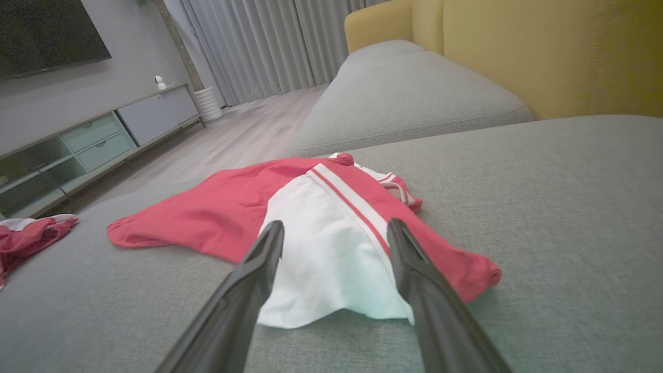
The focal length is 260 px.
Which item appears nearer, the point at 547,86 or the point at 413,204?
the point at 413,204

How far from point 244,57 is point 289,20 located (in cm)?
79.3

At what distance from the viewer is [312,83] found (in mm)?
3502

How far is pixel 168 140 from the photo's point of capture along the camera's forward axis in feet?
9.236

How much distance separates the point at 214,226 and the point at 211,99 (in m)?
3.354

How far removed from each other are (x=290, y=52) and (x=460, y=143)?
11.926 feet

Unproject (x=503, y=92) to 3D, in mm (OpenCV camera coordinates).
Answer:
(384, -257, 560)

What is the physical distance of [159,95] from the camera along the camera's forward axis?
2.301 m

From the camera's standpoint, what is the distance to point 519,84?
580 millimetres

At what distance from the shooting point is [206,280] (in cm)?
22.7

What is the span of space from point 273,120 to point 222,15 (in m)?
1.995

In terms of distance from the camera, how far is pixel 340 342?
15.9cm

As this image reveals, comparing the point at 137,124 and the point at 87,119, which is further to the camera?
the point at 137,124

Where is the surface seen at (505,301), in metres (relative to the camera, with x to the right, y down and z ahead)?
(0.106, 0.058, 0.154)

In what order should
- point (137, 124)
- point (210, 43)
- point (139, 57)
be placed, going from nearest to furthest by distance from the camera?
point (137, 124)
point (139, 57)
point (210, 43)

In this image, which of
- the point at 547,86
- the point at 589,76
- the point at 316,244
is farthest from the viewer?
the point at 547,86

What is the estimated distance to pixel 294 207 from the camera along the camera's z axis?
221mm

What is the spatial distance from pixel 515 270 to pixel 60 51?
294.5 centimetres

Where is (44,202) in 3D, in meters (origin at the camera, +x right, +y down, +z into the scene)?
(-1.752, -0.030, 1.472)

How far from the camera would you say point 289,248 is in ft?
0.641

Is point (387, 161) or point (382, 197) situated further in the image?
point (387, 161)

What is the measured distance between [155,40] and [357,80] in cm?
296.2

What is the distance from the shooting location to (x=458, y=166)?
0.925 ft
